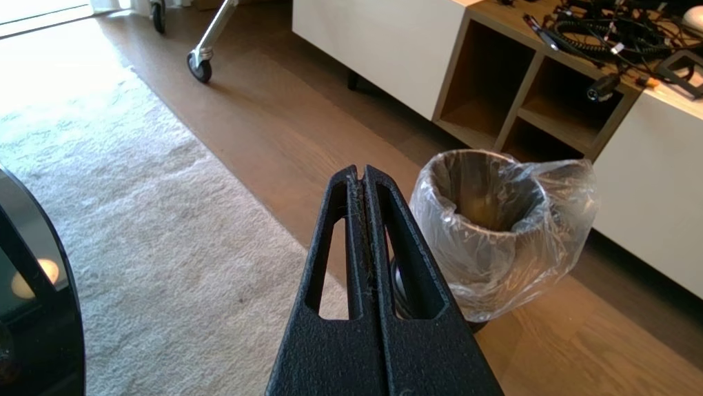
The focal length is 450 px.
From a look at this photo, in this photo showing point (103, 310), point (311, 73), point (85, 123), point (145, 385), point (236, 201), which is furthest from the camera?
point (311, 73)

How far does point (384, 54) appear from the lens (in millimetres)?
1240

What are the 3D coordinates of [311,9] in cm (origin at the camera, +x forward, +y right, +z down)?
(138.0, -12.5, -57.7)

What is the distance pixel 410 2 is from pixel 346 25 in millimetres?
263

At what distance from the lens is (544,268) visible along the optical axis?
0.669 meters

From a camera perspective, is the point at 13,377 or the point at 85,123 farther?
the point at 85,123

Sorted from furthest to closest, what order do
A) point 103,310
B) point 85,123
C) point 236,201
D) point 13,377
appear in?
point 85,123 > point 236,201 > point 103,310 > point 13,377

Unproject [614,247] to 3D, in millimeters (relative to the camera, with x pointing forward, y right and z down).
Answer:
(1120, 631, 120)

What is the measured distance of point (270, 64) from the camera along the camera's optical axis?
1558mm

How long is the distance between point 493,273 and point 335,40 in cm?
93.3

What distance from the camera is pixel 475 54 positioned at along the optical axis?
109.9cm

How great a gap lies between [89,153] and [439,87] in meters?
0.925

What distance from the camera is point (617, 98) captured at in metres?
0.946

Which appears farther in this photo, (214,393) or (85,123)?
(85,123)

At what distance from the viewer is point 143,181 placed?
1.100 m

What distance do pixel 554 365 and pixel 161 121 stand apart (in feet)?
3.787

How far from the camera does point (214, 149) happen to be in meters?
1.214

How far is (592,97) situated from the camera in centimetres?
80.2

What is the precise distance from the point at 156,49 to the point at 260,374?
1247 millimetres

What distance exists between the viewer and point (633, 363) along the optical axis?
912 mm

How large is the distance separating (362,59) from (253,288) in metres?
0.746

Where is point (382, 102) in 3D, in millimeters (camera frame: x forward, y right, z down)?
(1463, 94, -305)

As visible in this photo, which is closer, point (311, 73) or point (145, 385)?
point (145, 385)
